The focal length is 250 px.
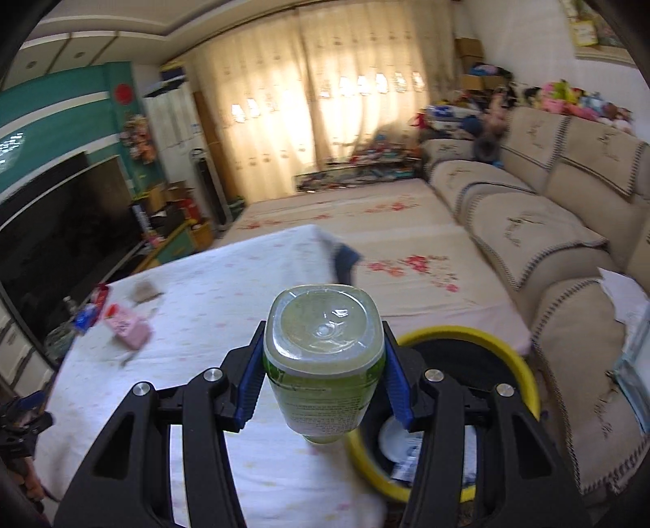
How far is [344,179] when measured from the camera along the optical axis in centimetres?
244.1

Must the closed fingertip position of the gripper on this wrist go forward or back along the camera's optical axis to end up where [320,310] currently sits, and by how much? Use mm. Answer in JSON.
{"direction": "back", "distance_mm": 25}

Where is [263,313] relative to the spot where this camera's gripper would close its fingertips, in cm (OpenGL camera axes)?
(-8.5, -3.1, -21.3)

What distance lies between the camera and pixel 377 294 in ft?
3.566

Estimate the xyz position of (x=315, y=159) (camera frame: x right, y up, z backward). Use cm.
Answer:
(-8.9, 123.0, -269.8)

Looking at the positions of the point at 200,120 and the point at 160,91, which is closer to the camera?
the point at 160,91

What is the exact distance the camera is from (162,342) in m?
0.325

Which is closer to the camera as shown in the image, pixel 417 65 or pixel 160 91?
pixel 160 91

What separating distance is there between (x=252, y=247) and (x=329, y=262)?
157mm

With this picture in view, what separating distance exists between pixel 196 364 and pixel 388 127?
2.815 meters

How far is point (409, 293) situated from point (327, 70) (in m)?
2.438

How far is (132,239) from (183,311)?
1942mm

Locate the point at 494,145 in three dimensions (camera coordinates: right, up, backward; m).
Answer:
(1.375, 0.965, -1.474)

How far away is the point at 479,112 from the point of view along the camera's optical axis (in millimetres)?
1595

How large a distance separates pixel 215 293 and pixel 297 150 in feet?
8.632

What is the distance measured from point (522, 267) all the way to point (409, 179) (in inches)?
69.62

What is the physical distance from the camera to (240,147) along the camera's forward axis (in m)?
2.610

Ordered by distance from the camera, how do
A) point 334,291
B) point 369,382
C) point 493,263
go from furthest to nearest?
point 493,263 > point 334,291 > point 369,382

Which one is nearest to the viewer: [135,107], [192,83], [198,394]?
[198,394]

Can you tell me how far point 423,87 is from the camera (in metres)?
2.027

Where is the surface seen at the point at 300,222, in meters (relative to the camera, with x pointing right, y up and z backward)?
(-0.172, 0.331, -1.900)

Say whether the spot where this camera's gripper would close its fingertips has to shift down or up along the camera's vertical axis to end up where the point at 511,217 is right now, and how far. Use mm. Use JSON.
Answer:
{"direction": "up", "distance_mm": 246}

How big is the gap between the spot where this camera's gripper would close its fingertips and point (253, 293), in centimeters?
27.6

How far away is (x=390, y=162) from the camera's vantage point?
7.477 ft

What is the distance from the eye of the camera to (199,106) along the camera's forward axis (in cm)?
214.4

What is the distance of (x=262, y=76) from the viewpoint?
2.110m

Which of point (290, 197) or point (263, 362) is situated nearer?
point (263, 362)
